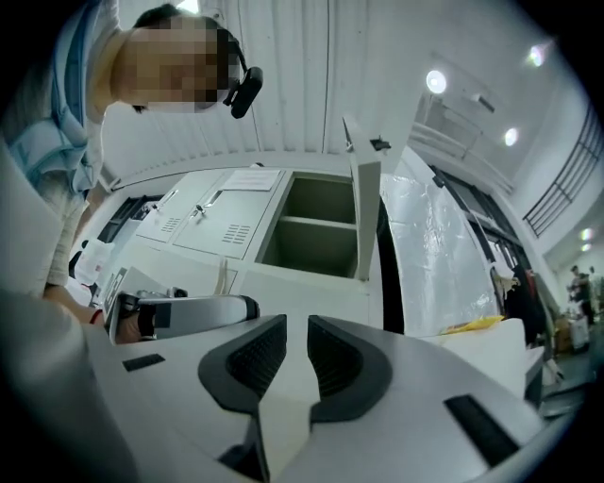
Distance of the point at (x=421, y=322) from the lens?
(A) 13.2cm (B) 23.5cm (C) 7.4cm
(B) 23.5cm
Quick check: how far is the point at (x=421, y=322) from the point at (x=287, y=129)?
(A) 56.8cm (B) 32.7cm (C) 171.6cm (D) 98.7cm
(C) 171.6cm
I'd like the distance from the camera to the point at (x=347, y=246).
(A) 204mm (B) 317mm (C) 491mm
(C) 491mm
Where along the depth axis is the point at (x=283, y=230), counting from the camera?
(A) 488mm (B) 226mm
(A) 488mm
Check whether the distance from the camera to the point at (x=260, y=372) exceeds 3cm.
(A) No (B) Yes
(B) Yes
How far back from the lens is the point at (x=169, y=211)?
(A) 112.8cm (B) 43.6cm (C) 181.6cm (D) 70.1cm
(B) 43.6cm
